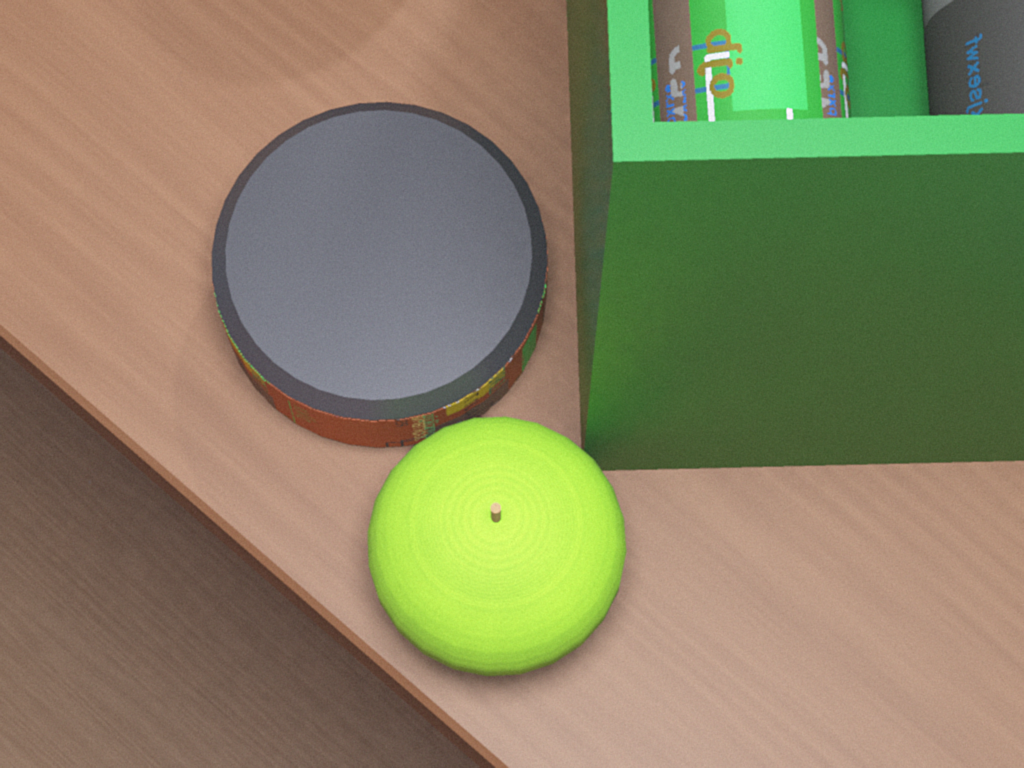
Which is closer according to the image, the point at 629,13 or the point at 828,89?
the point at 629,13

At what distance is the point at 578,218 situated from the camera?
2.133 ft

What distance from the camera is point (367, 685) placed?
126.2 cm

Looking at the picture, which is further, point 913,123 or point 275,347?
point 275,347

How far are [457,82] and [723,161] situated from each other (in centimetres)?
25.0

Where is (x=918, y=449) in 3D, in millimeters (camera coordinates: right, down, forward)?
(103, 17, 657)

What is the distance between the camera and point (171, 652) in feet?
4.154

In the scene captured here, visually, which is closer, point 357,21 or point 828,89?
point 828,89

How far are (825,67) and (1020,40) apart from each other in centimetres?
4.8

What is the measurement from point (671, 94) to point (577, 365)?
79 mm

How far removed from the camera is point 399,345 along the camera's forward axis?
0.643 meters

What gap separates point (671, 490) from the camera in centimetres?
66.9

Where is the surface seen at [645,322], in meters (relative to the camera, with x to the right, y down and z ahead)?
(0.028, -0.013, 0.550)

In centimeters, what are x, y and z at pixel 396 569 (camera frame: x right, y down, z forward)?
(-2.7, 4.4, 61.4)

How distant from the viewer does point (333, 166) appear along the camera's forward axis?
656 millimetres

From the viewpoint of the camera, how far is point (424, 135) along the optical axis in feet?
2.162

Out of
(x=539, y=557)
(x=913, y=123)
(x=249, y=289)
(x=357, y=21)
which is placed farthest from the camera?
(x=357, y=21)

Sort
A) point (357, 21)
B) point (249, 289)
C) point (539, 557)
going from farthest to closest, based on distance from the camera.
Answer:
1. point (357, 21)
2. point (249, 289)
3. point (539, 557)

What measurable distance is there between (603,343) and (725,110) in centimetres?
9.6

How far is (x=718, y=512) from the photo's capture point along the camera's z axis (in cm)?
66.7

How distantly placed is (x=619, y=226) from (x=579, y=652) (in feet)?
0.630

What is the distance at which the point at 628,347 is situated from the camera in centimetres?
56.7

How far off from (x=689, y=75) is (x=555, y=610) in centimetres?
13.7
